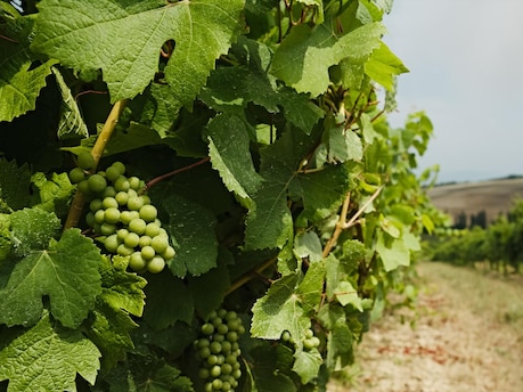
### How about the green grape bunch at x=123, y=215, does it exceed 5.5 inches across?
no

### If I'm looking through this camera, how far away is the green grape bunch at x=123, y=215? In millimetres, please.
The camera is separated from the green grape bunch at x=123, y=215 by 585 millimetres.

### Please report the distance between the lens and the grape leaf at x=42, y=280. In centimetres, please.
The camera is separated from the grape leaf at x=42, y=280 by 55.7 centimetres.

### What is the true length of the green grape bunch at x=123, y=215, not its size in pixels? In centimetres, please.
The span of the green grape bunch at x=123, y=215 along its longest direction is 13.8 centimetres.

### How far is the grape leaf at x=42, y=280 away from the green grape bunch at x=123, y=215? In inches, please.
Going straight from the grape leaf at x=42, y=280 to the green grape bunch at x=123, y=215 covers 3.7 inches.

